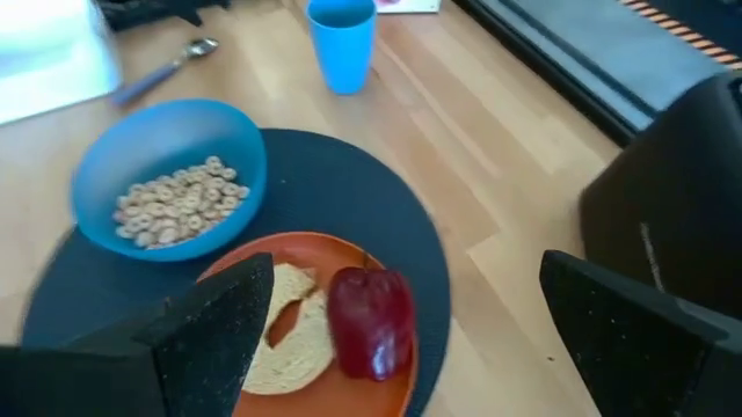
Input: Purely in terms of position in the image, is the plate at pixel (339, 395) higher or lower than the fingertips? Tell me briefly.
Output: The plate at pixel (339, 395) is lower in the image.
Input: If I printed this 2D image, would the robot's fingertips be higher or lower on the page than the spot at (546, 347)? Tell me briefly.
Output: In the 2D image, the robot's fingertips appear higher than the spot at (546, 347).
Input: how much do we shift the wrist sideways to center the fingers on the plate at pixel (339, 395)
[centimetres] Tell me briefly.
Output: Close to 3.5 centimetres left.
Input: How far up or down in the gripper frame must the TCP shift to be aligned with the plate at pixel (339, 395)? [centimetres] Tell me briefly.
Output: Move 18.7 centimetres down.
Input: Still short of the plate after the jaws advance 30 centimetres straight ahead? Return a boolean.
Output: false
